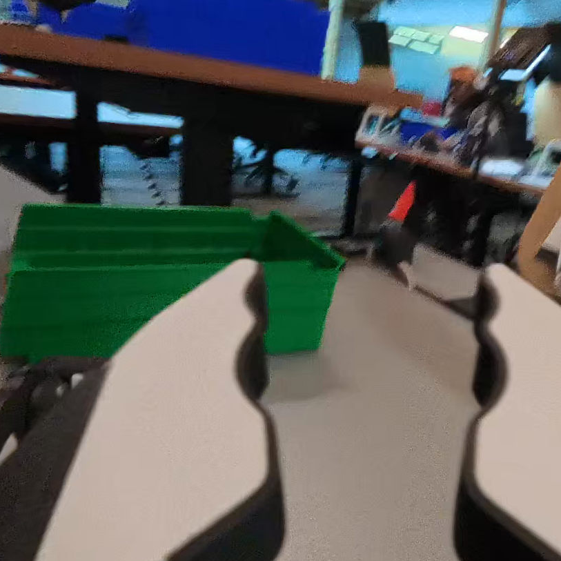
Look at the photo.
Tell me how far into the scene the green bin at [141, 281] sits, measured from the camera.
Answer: The distance between the lens and the green bin at [141, 281] is 0.484 m.
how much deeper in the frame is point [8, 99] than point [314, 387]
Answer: The depth of point [8, 99] exceeds that of point [314, 387] by 1.704 m.
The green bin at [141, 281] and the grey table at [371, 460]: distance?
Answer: Measured in 3D, the distance from the green bin at [141, 281] to the grey table at [371, 460] is 0.236 m.
